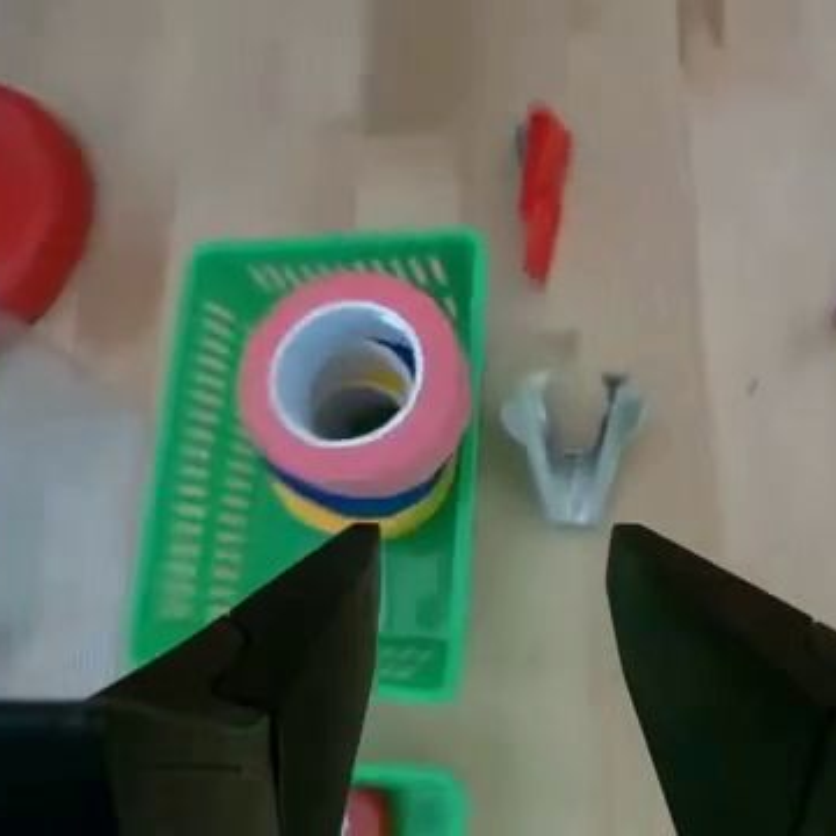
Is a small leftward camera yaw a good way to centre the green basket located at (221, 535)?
yes

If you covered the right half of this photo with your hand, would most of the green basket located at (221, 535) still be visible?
yes

